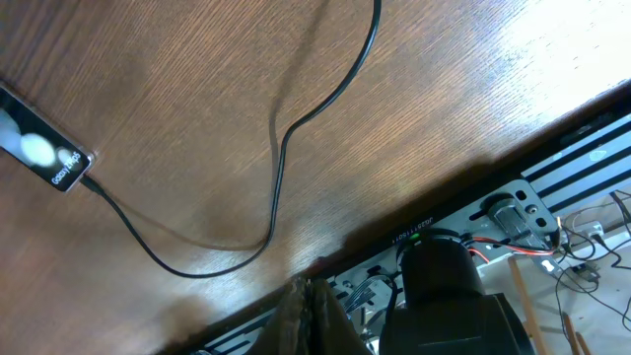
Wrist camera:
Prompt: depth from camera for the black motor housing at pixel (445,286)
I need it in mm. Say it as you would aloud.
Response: Two hundred thirty-eight millimetres.

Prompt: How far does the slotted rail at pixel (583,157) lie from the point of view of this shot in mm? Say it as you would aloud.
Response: Two hundred thirty-eight millimetres.

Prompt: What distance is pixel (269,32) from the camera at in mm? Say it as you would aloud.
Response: Two hundred thirty-nine millimetres.

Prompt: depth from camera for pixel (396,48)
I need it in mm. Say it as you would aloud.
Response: Two hundred thirty-four millimetres.

